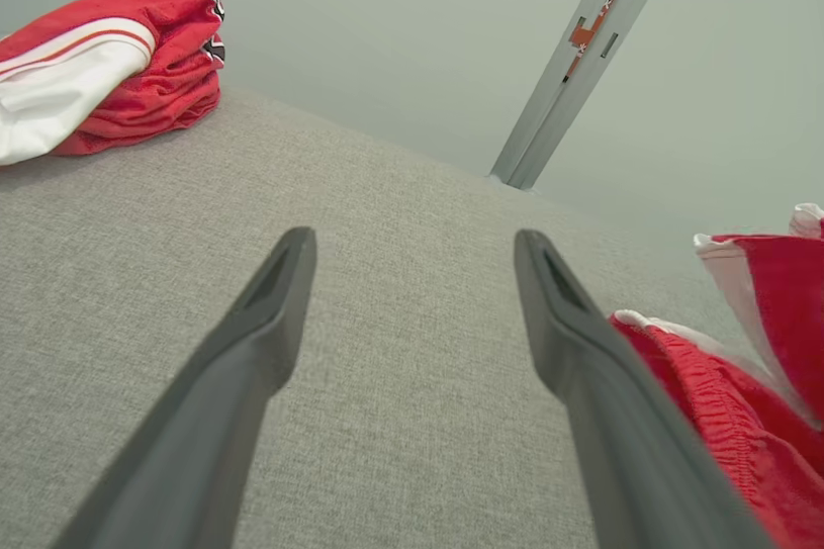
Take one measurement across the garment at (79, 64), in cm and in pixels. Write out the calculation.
Real size: about 9.3 cm
Endpoints: (66, 5), (98, 151)
Apparent size = sqrt((98 - 66)^2 + (151 - 5)^2) = 149 px
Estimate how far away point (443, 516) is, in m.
0.196
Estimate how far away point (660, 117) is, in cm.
72.2
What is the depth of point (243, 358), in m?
0.073
